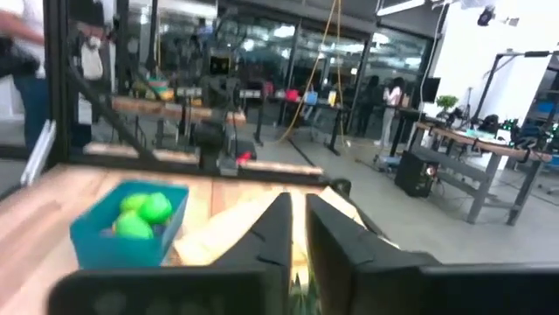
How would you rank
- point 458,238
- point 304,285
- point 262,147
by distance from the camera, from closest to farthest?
point 304,285 < point 458,238 < point 262,147

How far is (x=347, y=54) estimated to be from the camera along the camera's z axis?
15.595 ft

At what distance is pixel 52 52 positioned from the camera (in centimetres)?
62.4

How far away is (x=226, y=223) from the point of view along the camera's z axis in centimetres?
55.9

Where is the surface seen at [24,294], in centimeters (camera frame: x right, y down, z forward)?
(-31.0, 16.8, 34.5)

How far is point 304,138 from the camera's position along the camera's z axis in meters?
5.143

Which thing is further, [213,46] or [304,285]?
[213,46]

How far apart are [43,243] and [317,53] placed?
15.457 feet

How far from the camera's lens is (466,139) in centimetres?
302.5

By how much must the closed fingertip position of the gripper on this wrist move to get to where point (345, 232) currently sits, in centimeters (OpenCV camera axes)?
(0.7, 0.1, -3.5)

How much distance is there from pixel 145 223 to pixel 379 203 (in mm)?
2955

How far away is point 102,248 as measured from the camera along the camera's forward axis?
0.390m

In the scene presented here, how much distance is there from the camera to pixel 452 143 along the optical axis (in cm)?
374.5

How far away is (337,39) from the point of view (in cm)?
465.6

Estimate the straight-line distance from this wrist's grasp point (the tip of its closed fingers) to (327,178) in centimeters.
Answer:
80.5

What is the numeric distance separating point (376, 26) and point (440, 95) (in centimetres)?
180.7

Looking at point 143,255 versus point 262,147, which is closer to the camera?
point 143,255

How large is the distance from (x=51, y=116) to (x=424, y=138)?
4111 mm

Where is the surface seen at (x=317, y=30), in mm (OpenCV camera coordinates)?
(628, -2024, 4561)

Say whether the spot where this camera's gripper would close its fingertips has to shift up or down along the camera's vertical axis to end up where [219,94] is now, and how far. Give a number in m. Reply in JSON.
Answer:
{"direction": "up", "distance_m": 0.137}

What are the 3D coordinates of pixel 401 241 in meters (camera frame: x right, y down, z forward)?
(1.042, 0.716, 2.403)

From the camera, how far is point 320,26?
454.7 cm

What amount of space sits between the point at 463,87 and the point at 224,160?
14.995ft

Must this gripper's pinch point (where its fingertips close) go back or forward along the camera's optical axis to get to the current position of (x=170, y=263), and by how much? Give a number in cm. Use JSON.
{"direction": "forward", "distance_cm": 33.0}

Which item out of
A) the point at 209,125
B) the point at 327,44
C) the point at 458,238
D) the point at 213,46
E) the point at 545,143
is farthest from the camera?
the point at 327,44

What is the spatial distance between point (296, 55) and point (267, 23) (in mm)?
665

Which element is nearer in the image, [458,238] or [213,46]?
[213,46]
